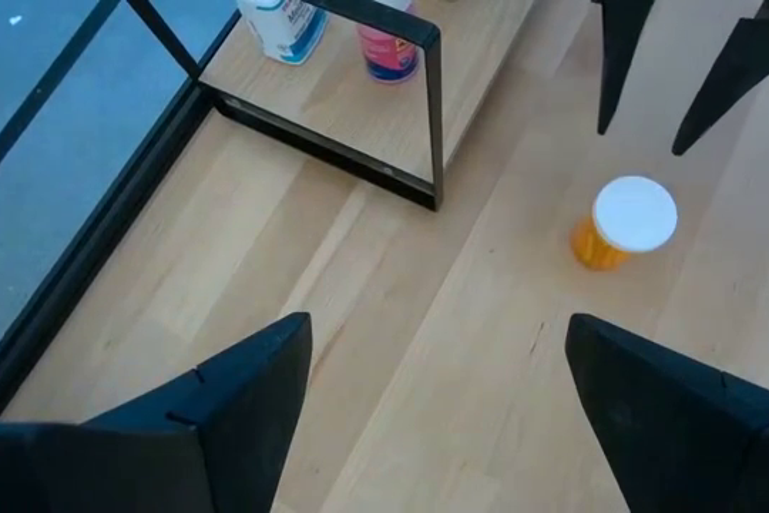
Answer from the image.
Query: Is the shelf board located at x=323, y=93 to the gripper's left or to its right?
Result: The answer is left.
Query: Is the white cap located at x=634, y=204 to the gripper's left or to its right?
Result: The answer is right.
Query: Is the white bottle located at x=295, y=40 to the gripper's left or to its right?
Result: The answer is left.
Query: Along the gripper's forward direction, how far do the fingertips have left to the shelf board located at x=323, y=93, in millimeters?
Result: About 252 millimeters along the axis.
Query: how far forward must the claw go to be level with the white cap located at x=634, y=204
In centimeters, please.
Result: 16.6 centimeters in the pointing direction.
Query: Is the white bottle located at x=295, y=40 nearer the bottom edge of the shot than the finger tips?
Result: No.
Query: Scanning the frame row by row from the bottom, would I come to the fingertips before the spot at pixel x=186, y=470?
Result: No.
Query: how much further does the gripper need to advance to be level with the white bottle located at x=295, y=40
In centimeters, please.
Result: Roughly 25.1 centimeters ahead of the tips.
